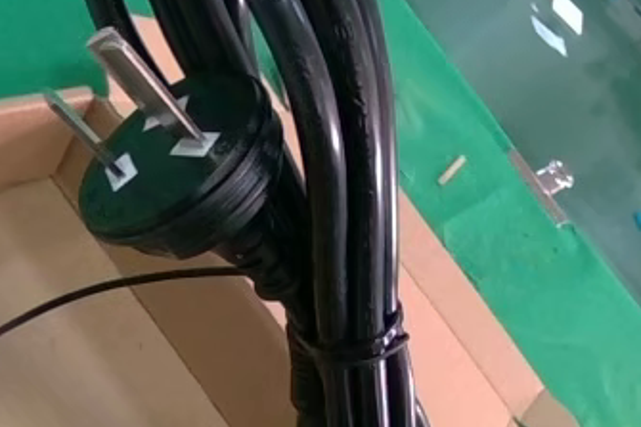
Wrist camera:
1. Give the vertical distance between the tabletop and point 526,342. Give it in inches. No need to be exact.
0 inches
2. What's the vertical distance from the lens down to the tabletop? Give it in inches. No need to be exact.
10 inches
